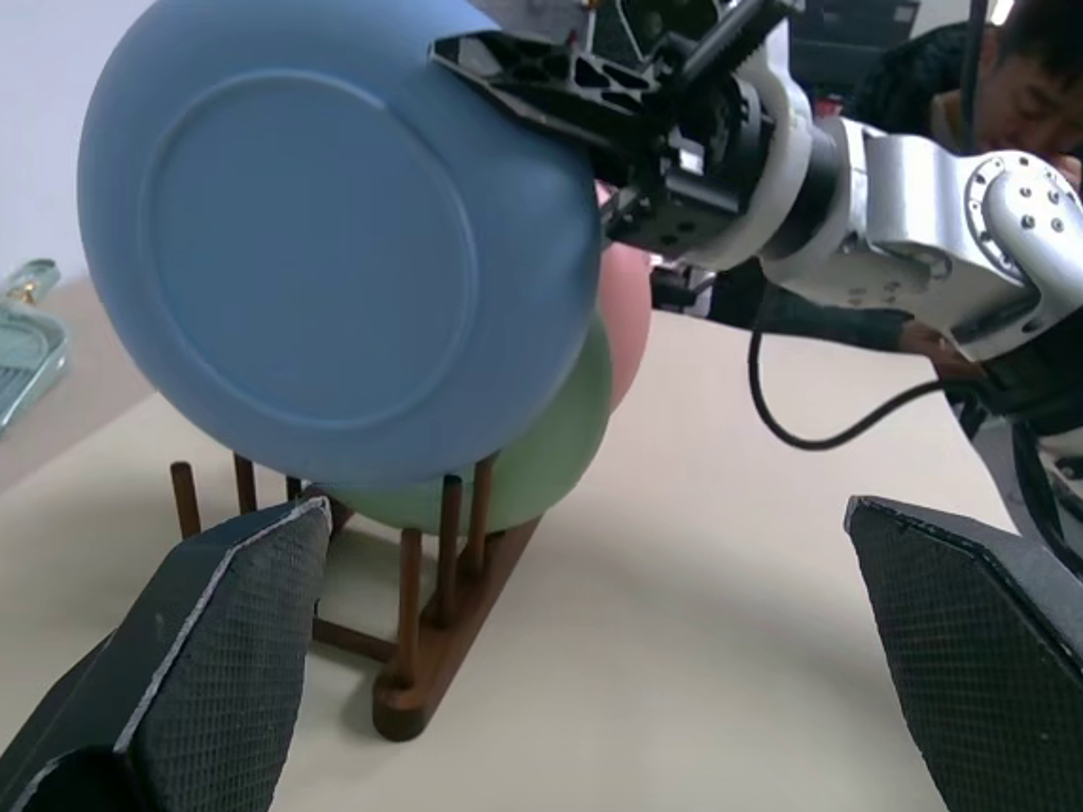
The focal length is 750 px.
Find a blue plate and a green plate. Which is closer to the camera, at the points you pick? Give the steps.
Blue plate: at (345, 264), depth: about 22.5 cm
Green plate: at (540, 468), depth: about 33.5 cm
Comparison: 22.5 < 33.5
Closer to the camera: blue plate
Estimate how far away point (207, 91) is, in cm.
20.5
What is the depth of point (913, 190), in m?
0.255
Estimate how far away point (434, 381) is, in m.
0.237
